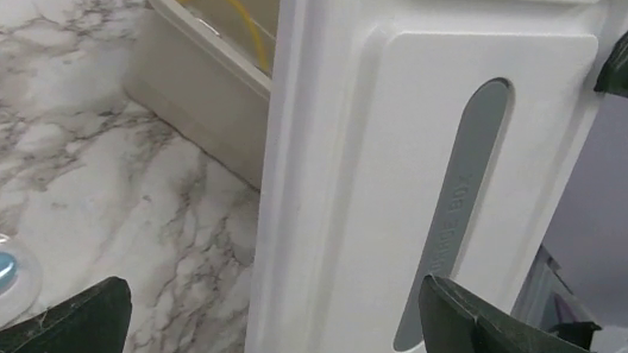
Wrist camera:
Mirror this picture across its horizontal midline: is the beige bin near (198,80) now left or right of centre?
Left.
If the beige bin near (198,80) were pushed to the left in the image, would it end up nearer the photo's centre?
No.
